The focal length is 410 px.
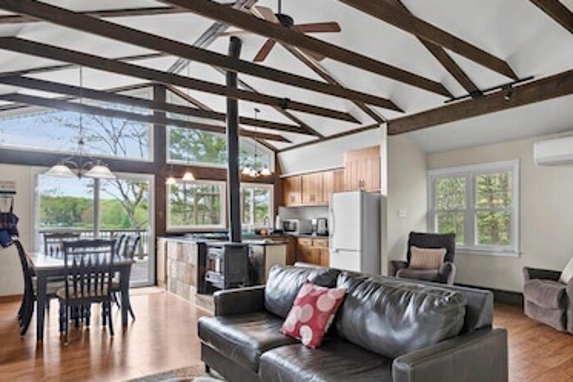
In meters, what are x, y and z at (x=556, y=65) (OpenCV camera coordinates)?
(2.85, -1.31, 4.17)

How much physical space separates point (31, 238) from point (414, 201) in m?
6.00

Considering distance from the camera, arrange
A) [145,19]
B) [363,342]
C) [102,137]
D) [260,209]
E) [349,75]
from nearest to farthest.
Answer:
[363,342] < [145,19] < [349,75] < [102,137] < [260,209]

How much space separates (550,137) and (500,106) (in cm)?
88

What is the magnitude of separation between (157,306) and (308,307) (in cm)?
367

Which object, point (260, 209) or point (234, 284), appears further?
point (260, 209)

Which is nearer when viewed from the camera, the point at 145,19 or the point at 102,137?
the point at 145,19

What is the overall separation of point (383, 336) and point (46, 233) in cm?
596

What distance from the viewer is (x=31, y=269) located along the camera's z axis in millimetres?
4276

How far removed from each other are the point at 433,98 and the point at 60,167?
477cm

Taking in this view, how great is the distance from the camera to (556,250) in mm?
4896

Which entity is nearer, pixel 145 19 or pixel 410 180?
pixel 145 19

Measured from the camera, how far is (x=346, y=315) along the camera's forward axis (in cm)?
248

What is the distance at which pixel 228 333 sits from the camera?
8.83 ft

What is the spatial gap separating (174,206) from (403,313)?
20.6 feet

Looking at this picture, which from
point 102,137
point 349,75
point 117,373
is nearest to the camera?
point 117,373

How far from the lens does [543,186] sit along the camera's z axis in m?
5.10

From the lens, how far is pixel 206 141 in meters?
8.26

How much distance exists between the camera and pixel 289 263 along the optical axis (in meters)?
7.97

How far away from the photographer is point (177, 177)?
7.77 metres

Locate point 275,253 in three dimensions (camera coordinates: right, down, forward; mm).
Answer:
(-132, 885, 5593)

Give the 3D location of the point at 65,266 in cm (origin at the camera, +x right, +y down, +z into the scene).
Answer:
(-213, 75, 408)

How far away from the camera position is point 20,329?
14.5 feet
